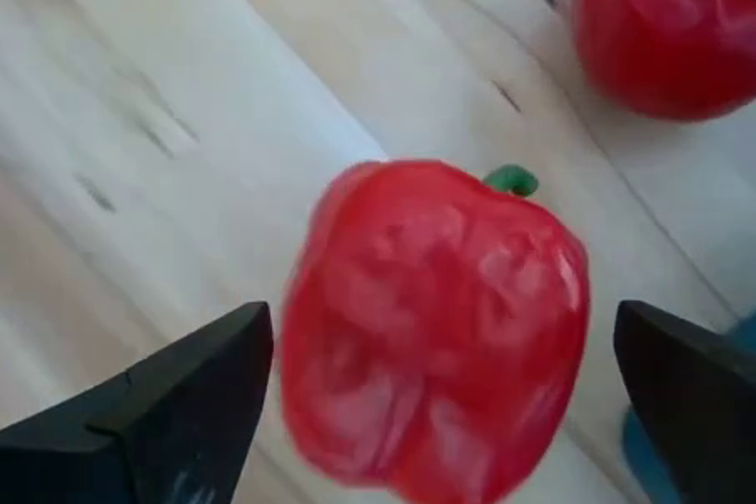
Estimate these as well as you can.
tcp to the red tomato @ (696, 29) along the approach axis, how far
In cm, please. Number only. 4.7
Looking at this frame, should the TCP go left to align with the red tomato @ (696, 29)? no
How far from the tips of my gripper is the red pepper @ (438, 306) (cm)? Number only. 0.5
